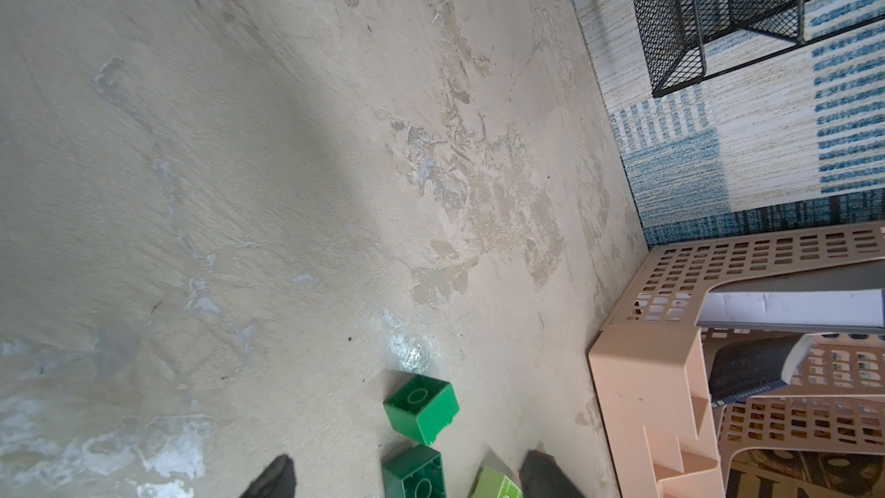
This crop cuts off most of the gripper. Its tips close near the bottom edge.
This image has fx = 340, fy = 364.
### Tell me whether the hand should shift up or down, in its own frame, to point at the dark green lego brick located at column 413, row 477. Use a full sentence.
In gripper coordinates, pointing straight at the dark green lego brick located at column 413, row 477 requires the gripper to move down.

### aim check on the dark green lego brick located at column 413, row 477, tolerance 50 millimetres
No

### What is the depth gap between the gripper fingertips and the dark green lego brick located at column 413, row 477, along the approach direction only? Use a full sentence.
Moving straight along its axis, the tool tip reaches the level of the dark green lego brick located at column 413, row 477 after 64 millimetres.

